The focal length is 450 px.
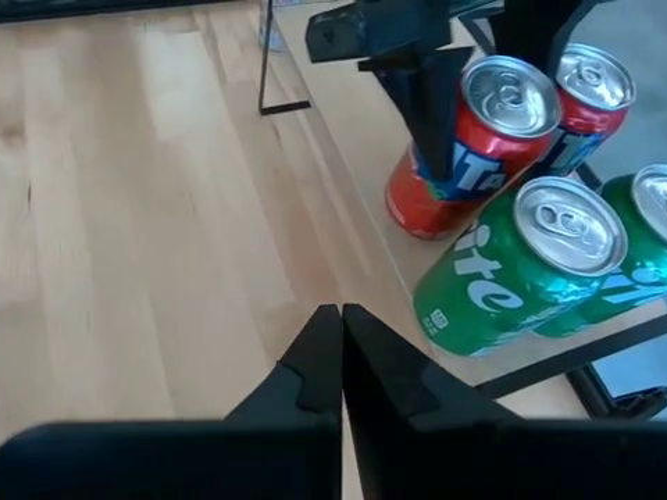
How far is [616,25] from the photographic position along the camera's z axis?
86.60 inches

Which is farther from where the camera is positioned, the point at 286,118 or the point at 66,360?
the point at 286,118

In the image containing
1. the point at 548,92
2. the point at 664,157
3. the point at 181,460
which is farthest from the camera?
the point at 664,157

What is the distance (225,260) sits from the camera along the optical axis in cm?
47.1

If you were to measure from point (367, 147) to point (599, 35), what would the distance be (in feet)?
7.50

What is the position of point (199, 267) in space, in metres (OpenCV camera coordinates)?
(-0.139, 0.018, 0.460)

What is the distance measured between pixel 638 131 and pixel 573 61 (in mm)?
1916

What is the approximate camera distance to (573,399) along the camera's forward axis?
1.557 ft

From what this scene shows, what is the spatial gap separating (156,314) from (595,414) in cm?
44.2

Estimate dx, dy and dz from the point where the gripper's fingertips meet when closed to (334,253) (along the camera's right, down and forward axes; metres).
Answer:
(-0.002, -0.015, 0.390)

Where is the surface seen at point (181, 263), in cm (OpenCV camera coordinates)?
(-15.8, 1.3, 45.9)

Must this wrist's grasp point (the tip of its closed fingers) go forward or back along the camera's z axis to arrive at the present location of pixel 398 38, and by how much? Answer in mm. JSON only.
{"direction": "forward", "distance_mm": 86}

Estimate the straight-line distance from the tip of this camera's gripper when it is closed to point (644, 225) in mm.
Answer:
196

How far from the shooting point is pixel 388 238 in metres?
0.34

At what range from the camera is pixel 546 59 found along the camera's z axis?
0.27m

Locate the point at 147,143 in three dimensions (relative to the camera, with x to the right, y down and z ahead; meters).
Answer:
(-0.220, -0.126, 0.521)

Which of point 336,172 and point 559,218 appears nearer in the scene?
point 559,218

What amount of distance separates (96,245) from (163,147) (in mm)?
143

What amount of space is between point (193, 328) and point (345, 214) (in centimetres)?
21.2

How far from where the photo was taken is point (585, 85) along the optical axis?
0.28m

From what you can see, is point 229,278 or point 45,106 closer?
point 229,278

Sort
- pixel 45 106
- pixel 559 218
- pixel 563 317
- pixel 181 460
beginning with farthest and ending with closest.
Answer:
1. pixel 45 106
2. pixel 563 317
3. pixel 559 218
4. pixel 181 460

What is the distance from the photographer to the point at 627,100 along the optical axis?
0.28m

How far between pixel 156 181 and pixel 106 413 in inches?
9.88

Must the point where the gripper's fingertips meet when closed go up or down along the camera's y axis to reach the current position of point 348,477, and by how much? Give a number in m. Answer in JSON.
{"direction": "down", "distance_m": 0.179}

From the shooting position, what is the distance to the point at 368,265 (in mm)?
500

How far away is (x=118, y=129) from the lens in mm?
523
